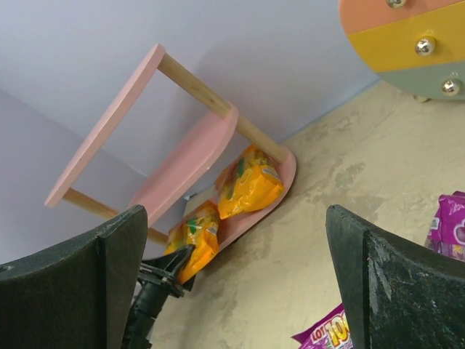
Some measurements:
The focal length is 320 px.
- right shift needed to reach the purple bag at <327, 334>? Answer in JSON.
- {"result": true}
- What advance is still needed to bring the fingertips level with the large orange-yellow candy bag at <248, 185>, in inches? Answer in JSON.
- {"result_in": 11.1}
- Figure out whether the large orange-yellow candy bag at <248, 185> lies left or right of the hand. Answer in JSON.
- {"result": "right"}
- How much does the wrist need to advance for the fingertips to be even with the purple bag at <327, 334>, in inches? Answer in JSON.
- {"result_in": 0.2}
